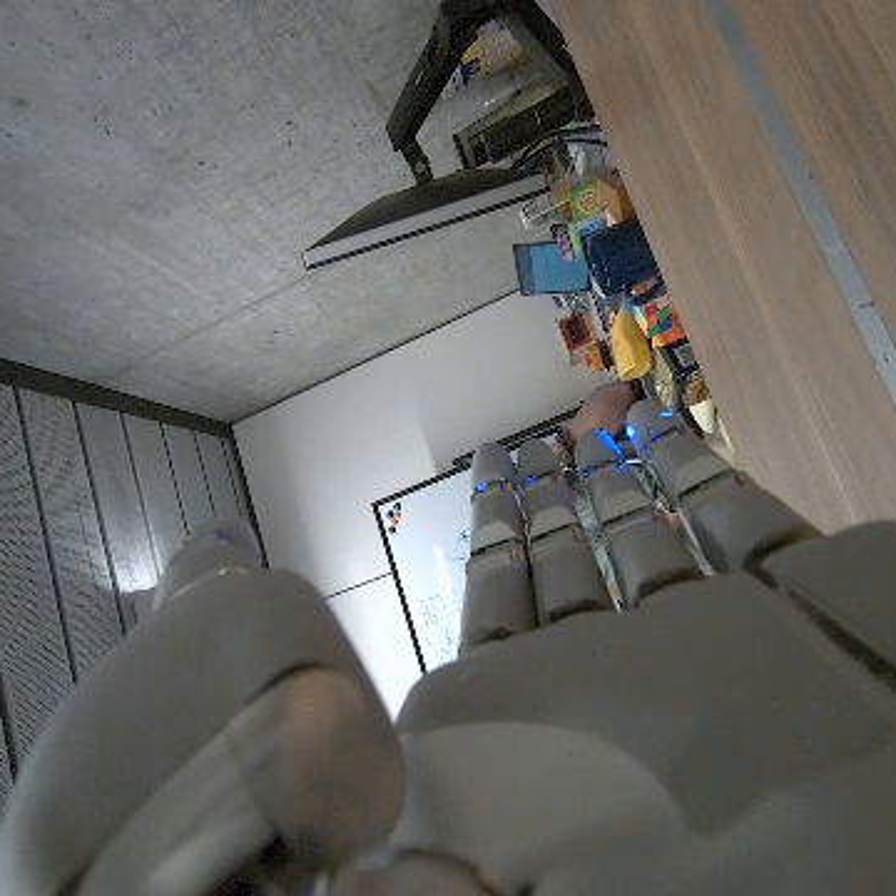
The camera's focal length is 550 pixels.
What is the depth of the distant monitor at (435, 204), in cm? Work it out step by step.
Actual size ≈ 35.0 cm
Edge pixels: (313, 244), (538, 172)
Size in pixels = √((538 − 313)² + (244 − 172)²) = 236 px
Distance = focal length × actual size / size in pixels = 550 × 35.0 / 236 = 81.6 cm
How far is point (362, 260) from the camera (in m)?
1.840
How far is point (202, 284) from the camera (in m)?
1.673
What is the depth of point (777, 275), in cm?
33.8
